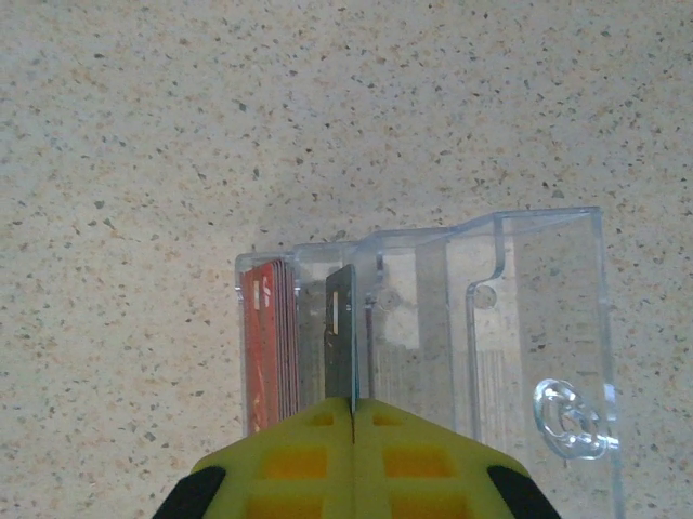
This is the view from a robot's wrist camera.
Prompt: From the camera's point of view, which is nearer: the black card at (341,346) or the spot at pixel (487,344)? Use a full sentence.
Response: Comparing how far the black card at (341,346) and the spot at pixel (487,344) are from the camera, the nearer is the black card at (341,346).

Prompt: For the log: distance between the spot at pixel (524,154) and the black card at (341,346), in inches? Use a full sentence.
Response: The black card at (341,346) lies at a distance from the spot at pixel (524,154) of about 5.6in.

Prompt: closer one? the spot at pixel (95,336) / the spot at pixel (365,473)
Use a full sentence.
Response: In this photo, of the spot at pixel (95,336) and the spot at pixel (365,473), the one closer to the camera is the spot at pixel (365,473).

Prompt: how far apart the spot at pixel (95,336) and the spot at pixel (239,48)
(Unit: inches) Use a full sentence.
Response: The vector from the spot at pixel (95,336) to the spot at pixel (239,48) has a length of 5.8in.

Prompt: How far into the scene is the spot at pixel (68,386), counting from the camera, in inches? Use a full sentence.
Response: Relative to the camera, the spot at pixel (68,386) sits at a depth of 7.3in.

Prompt: What's the depth of the spot at pixel (239,48) in this frame, in inches? Use a full sentence.
Response: Measured from the camera, the spot at pixel (239,48) is 7.7in away.

